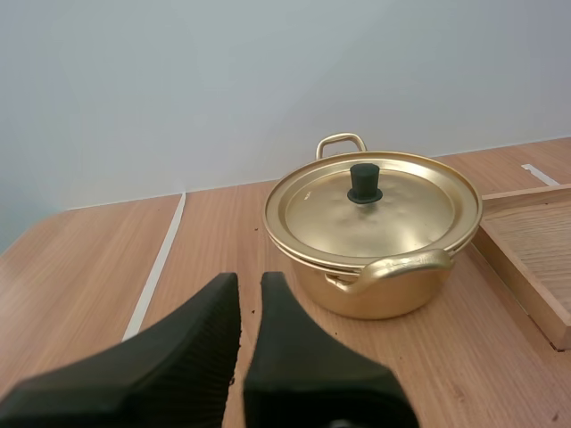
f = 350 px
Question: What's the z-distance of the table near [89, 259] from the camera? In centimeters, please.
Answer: I'd estimate 40.1 centimeters.

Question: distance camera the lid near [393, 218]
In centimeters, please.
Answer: About 25.6 centimeters from the camera.

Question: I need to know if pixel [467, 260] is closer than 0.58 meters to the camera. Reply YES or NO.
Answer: YES

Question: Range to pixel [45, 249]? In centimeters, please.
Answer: That's 43.4 centimeters.

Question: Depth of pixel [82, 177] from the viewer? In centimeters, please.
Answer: The camera is 49.2 centimeters from pixel [82, 177].

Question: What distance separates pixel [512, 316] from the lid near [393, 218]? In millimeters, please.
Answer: It's about 117 millimeters.

